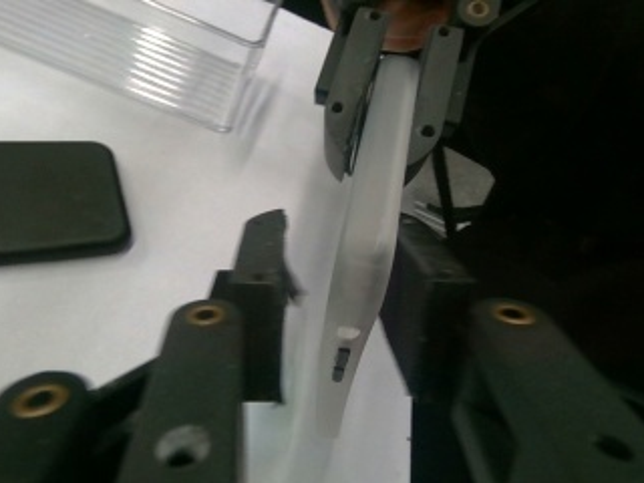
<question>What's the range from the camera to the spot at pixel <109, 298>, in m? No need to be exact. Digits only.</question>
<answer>0.21</answer>
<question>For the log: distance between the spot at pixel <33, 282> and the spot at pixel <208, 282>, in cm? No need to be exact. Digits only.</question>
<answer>9</answer>
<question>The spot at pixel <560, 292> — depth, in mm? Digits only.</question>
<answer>315</answer>
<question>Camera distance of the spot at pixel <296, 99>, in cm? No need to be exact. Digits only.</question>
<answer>38</answer>
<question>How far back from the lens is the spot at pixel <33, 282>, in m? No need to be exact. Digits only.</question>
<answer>0.20</answer>
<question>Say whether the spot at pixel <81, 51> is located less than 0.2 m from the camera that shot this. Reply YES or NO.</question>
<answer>NO</answer>
